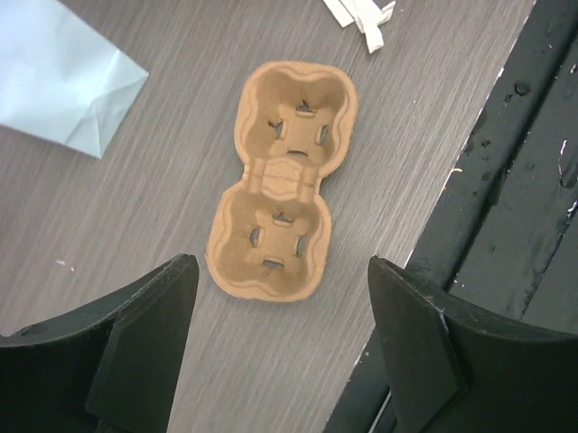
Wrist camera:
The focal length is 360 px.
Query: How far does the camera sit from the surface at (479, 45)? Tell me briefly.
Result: Close to 323 millimetres.
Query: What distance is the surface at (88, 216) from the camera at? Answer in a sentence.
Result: The camera is 395 millimetres from the surface at (88, 216).
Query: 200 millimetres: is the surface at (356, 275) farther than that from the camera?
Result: Yes
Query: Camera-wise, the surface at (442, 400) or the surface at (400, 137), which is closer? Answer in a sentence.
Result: The surface at (442, 400) is in front.
